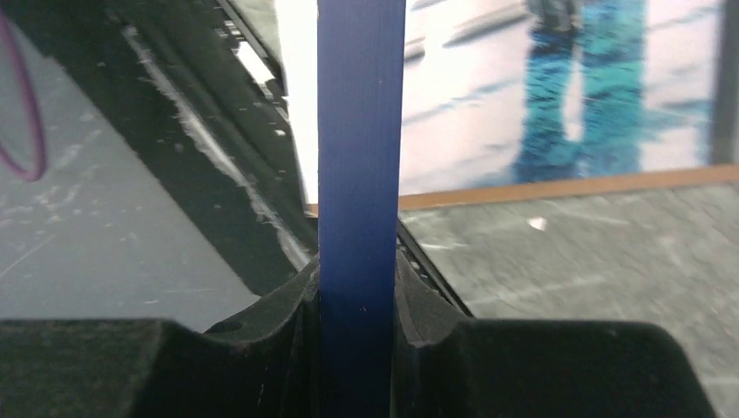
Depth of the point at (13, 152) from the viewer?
28.8 cm
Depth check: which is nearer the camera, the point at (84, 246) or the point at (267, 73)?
the point at (267, 73)
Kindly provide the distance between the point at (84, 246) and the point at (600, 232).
38.1 cm
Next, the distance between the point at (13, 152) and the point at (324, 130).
33.4 cm
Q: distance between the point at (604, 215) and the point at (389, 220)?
20.4 cm
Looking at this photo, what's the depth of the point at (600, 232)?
24.4 cm
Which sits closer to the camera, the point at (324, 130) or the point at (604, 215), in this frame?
the point at (324, 130)
